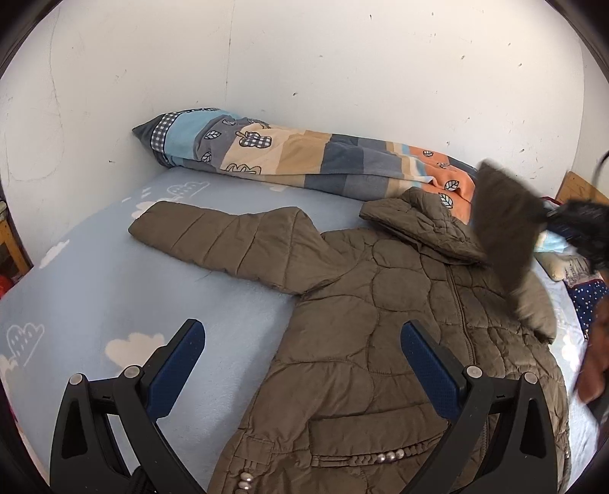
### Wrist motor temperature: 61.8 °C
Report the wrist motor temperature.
The wrist motor temperature is 61.8 °C.

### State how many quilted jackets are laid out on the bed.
One

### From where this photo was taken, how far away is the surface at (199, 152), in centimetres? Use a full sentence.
Along the camera's viewing axis, the surface at (199, 152) is 61 cm out.

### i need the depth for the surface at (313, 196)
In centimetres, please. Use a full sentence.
Looking through the camera, the surface at (313, 196) is about 63 cm away.

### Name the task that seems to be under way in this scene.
Folding a jacket

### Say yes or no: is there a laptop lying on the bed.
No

